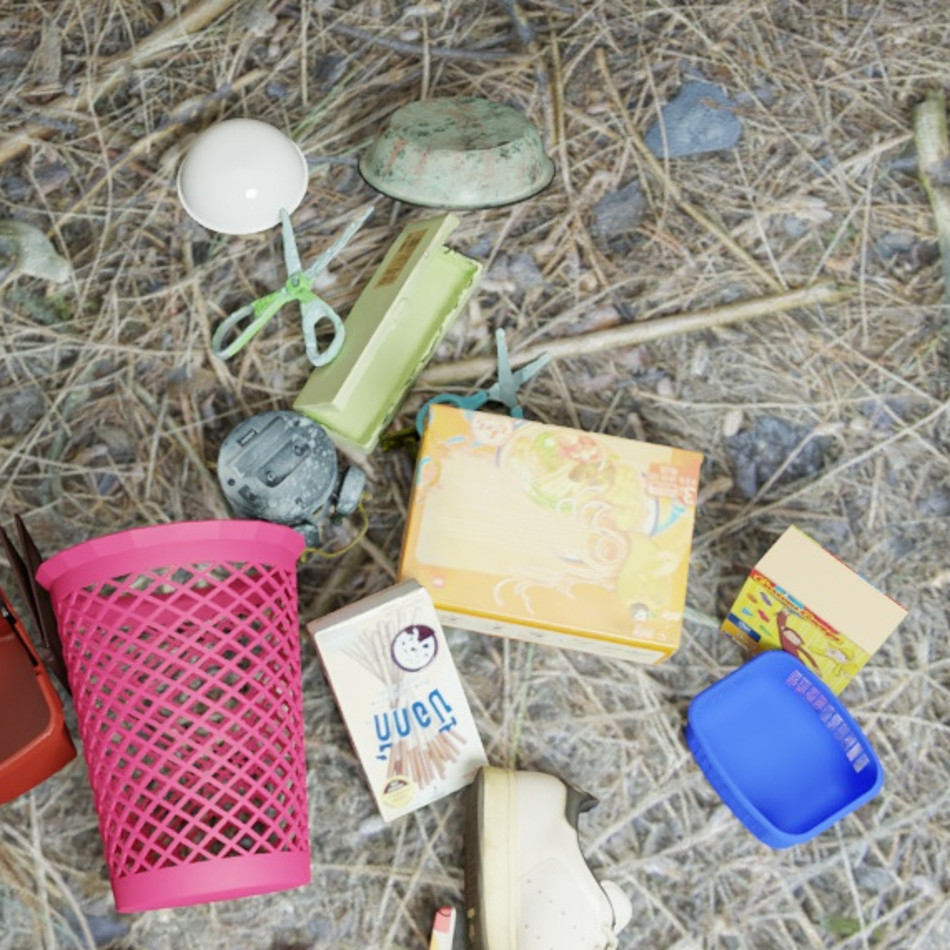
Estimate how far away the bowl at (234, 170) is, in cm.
126.1
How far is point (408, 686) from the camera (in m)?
1.01
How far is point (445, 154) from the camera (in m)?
1.19
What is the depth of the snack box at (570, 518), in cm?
107.9
